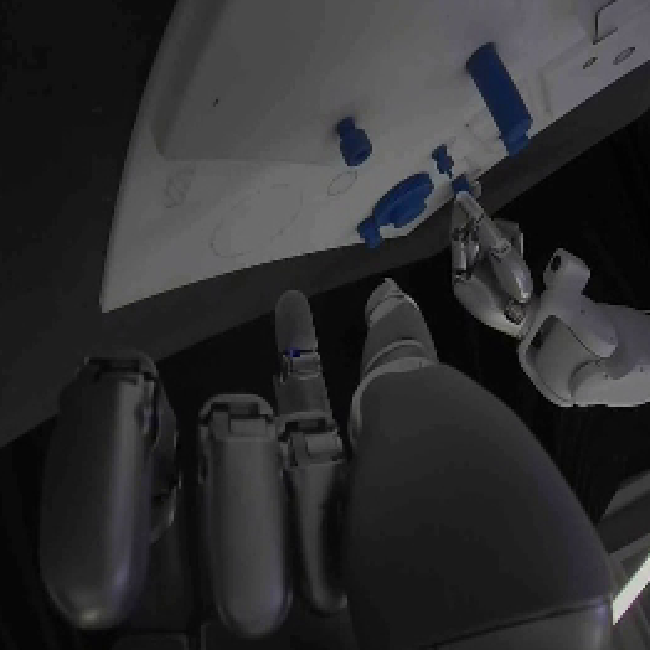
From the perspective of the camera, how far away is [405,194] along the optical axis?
305 mm

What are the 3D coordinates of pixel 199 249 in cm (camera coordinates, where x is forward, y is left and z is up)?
(21.3, 8.2, 4.1)

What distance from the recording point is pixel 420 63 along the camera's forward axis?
0.137 m

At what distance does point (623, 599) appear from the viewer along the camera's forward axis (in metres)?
0.916

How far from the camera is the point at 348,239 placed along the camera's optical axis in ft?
1.229

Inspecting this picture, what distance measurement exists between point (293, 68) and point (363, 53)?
0.030 m

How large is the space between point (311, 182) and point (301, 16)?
0.429 ft

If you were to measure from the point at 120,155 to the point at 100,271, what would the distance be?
0.073 m

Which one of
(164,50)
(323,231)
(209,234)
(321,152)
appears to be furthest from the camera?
(323,231)

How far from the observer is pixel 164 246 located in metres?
0.186

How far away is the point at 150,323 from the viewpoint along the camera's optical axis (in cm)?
27.1

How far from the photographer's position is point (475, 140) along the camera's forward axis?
28.9cm

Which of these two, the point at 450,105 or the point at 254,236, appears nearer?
the point at 450,105

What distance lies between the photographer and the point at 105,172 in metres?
0.125

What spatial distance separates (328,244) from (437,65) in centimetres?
22.2

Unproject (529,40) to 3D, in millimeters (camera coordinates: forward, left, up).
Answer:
(151, -114, 141)

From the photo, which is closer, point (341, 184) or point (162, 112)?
point (162, 112)

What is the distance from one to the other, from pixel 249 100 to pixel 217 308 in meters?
0.251

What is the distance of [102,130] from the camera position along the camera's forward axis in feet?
0.356

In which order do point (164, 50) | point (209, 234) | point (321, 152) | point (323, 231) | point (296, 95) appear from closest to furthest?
point (164, 50) → point (296, 95) → point (321, 152) → point (209, 234) → point (323, 231)

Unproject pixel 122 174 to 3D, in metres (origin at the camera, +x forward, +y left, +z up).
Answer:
(0.131, 0.089, 0.055)

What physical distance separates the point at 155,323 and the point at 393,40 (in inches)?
9.96
